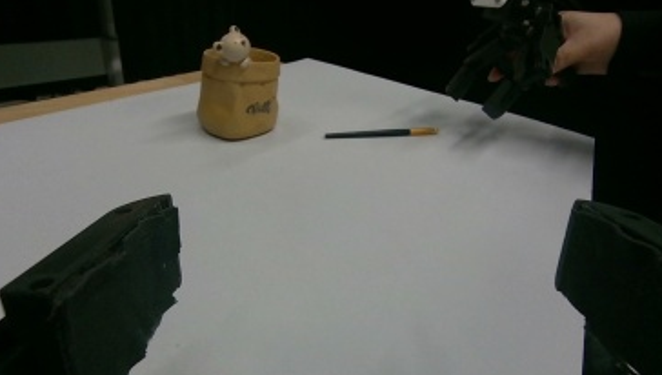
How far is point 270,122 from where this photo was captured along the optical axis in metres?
0.426

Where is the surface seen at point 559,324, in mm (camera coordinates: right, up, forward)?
(140, -84, 238)

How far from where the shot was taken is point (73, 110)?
423mm

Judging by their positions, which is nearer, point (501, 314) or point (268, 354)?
point (268, 354)

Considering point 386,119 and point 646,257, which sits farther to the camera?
point 386,119

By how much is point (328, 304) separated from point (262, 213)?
0.100 metres

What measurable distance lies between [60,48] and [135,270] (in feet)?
6.401

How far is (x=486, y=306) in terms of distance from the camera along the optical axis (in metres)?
0.244

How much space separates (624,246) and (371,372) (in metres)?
0.148

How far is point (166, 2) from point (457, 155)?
254.6cm

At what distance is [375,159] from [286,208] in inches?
5.41

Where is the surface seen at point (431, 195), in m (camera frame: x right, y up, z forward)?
(0.092, -0.008, 0.360)

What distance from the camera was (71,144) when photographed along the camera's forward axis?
14.02 inches

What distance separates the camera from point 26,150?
0.337m

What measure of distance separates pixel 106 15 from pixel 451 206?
1867 mm

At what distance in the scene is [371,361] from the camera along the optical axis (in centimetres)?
19.8

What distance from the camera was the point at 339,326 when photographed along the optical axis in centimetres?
21.5

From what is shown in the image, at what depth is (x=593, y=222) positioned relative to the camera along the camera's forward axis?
8.1 cm

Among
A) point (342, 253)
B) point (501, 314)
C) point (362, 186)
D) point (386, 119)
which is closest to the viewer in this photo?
point (501, 314)

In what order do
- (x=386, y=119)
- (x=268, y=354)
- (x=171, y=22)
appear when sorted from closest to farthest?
(x=268, y=354) → (x=386, y=119) → (x=171, y=22)

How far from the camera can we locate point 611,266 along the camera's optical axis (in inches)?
3.01

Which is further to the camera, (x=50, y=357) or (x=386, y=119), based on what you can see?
(x=386, y=119)

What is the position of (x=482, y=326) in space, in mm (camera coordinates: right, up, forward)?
(89, -82, 228)
